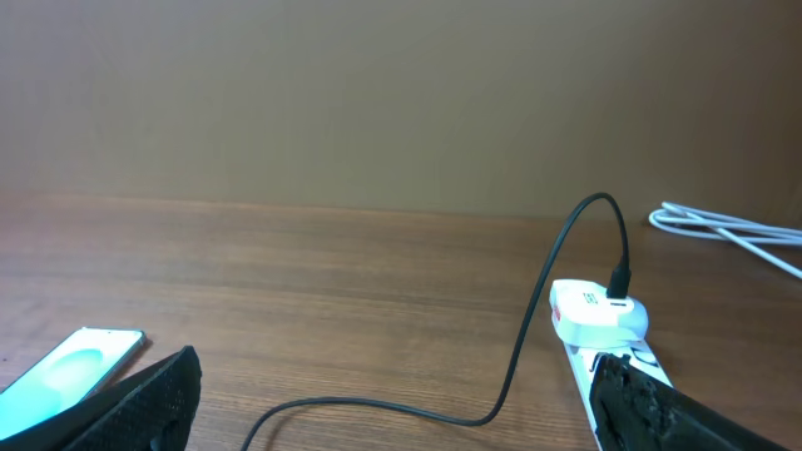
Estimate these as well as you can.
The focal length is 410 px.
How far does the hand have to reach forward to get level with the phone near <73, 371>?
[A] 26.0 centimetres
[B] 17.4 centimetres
B
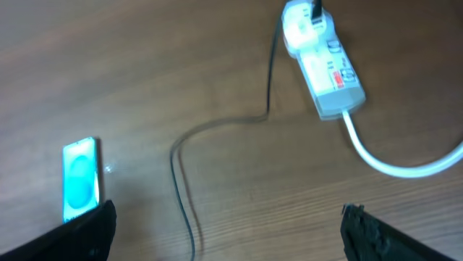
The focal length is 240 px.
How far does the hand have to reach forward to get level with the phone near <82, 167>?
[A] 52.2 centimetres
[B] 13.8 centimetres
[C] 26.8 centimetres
C
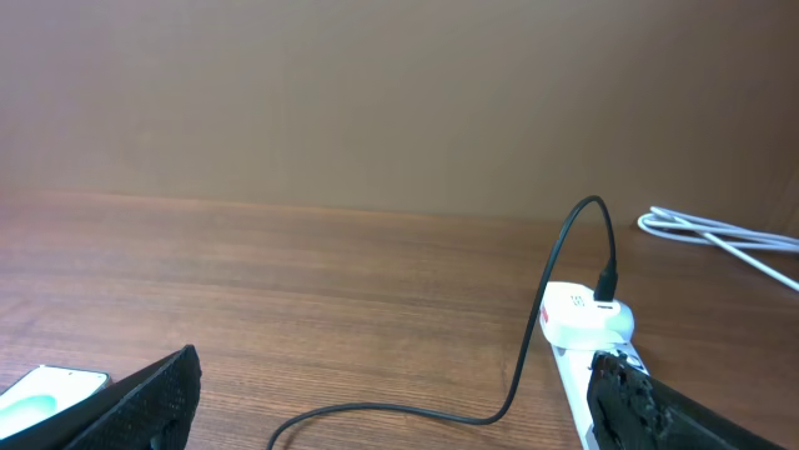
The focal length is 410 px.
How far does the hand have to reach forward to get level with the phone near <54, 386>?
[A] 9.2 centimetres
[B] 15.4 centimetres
B
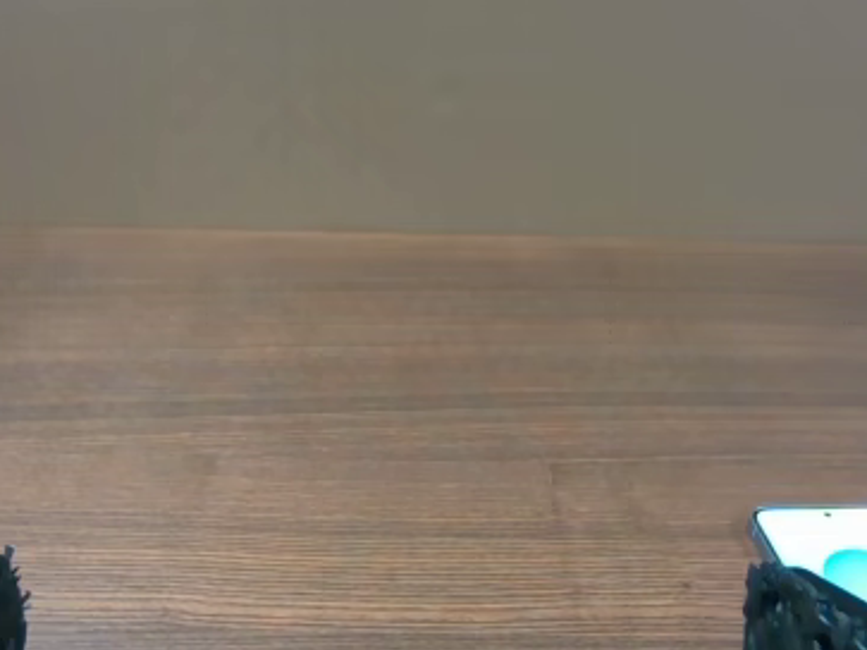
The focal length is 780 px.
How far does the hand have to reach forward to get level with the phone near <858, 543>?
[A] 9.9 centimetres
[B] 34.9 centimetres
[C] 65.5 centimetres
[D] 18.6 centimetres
D
